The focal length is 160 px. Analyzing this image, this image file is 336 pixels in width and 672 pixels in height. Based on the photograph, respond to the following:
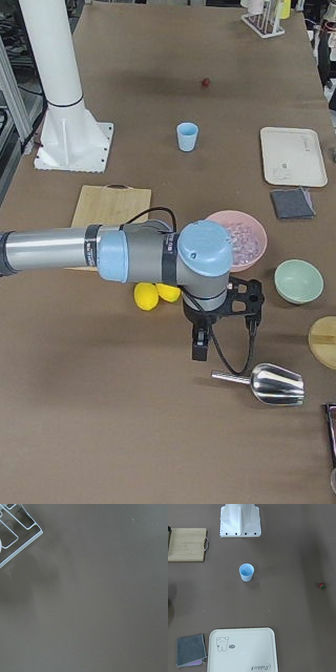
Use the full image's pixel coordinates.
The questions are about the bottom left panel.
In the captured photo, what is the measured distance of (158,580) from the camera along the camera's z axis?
0.380 m

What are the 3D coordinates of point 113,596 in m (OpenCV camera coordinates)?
(0.069, 0.020, 0.381)

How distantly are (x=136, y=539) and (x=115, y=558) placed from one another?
0.070m

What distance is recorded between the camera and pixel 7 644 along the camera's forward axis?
0.377 m

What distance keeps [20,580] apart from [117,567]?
0.785ft

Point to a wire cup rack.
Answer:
(6, 539)

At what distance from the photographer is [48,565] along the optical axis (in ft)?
1.306

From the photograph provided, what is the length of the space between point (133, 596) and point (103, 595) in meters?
0.070

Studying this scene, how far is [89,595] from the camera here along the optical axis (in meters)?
0.384

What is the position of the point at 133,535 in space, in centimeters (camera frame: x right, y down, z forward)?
(12.0, -12.6, 39.8)

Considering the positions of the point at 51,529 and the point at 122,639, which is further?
the point at 51,529

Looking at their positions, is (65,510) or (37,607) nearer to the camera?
(37,607)

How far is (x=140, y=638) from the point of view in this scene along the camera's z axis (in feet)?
1.198

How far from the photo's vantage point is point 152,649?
0.361 metres

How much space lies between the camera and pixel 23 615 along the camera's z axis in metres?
0.385

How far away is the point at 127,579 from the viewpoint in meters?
0.384

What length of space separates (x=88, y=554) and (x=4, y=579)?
0.710ft
